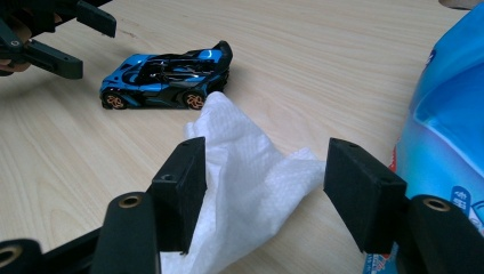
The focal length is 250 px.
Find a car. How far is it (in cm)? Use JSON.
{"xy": [168, 81], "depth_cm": 23.2}
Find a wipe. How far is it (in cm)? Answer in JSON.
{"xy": [291, 175], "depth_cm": 16.1}
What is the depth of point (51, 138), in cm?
24.8
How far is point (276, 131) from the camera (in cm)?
20.5
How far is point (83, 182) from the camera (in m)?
0.20
